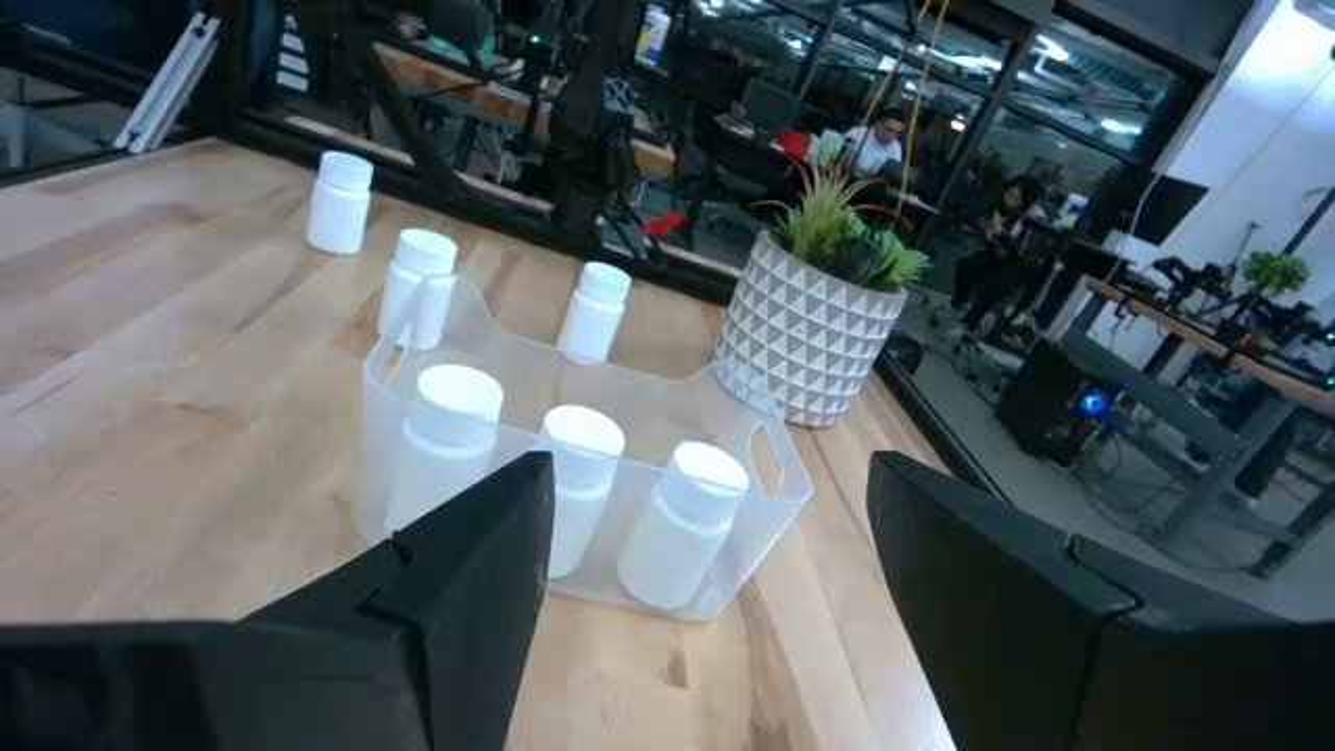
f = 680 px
Could you estimate the x, y, z coordinates of the plant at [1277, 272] relative to the camera? I'd like them in centimeters, and the axes are x right, y down, z forward.
(243.8, -40.4, 265.5)
Can you work out the 3D position of the bottle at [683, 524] relative to the camera? Please use x right, y down, z forward and give the numbers in centimeters.
(0.9, 6.4, 28.9)
